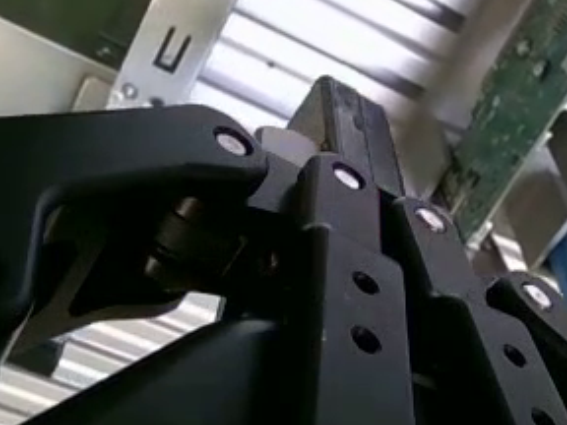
- What's the length of the vector from pixel 148,156 to pixel 479,54? In centimetres, please. Tell me briefly.
- The Euclidean distance from pixel 148,156 to pixel 479,54 measures 28.0 cm.
- Camera distance of pixel 367,244? In centimetres, please. Tell me briefly.
- The range from the camera to pixel 367,244 is 10.4 cm.
- Identify whichever of pixel 237,254 and pixel 508,136 lies farther from the camera. Tell me briefly.
- Of the two, pixel 237,254 and pixel 508,136, the farther is pixel 508,136.
